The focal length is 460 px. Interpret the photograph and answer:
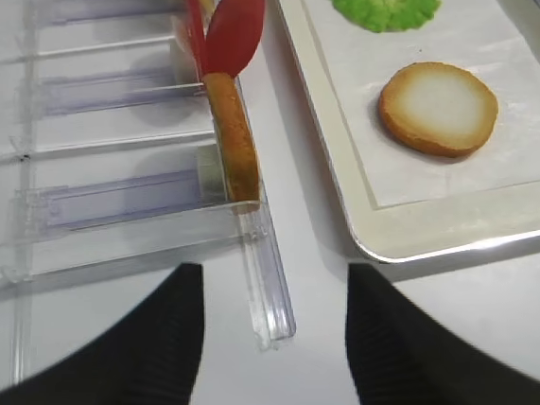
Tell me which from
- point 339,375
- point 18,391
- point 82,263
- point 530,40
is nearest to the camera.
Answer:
point 18,391

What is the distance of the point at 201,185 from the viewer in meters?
0.347

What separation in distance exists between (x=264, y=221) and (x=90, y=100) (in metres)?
0.189

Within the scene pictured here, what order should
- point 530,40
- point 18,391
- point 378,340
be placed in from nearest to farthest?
point 18,391 → point 378,340 → point 530,40

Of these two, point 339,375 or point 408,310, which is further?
point 339,375

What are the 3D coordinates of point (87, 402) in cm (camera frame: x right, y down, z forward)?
(-2.3, 2.5, 6.0)

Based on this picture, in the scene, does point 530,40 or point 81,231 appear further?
point 530,40

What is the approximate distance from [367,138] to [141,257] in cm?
20.8

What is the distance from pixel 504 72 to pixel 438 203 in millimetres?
163

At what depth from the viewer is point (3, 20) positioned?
1.449 feet

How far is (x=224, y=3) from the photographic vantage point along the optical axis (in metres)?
0.379

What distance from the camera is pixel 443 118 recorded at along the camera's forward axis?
38.4cm

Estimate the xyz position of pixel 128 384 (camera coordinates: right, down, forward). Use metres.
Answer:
(-0.020, 0.025, 0.066)

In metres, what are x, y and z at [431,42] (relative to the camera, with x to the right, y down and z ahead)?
(0.158, -0.156, 0.449)

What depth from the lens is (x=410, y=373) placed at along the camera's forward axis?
0.238 ft

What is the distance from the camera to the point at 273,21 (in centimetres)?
46.0

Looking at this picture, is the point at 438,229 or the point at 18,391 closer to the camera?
the point at 18,391

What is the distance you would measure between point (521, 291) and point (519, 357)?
0.047m

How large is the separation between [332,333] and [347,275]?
0.043m

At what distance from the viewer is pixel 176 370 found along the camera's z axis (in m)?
0.093

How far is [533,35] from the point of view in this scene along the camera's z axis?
1.472 ft

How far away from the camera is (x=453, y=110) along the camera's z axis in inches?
15.29

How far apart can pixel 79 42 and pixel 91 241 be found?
0.673 ft
